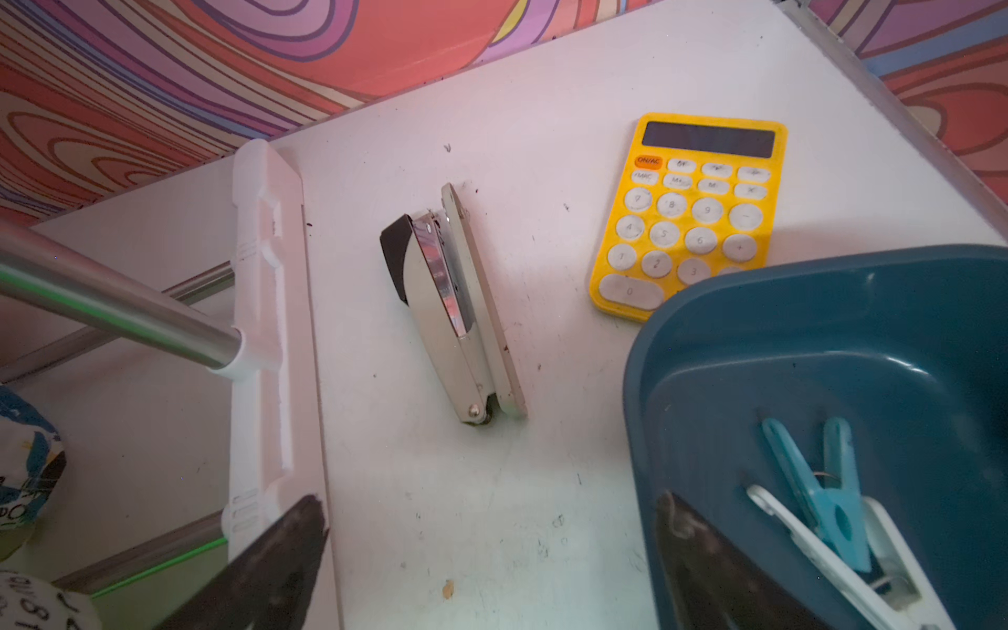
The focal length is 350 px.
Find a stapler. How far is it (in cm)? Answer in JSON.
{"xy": [428, 243], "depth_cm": 23.4}
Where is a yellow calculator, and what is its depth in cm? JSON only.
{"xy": [691, 217], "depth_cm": 21.2}
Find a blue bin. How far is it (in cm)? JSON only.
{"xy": [869, 337], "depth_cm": 16.6}
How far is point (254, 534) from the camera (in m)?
0.17
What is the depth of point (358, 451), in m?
0.22
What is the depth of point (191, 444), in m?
0.25
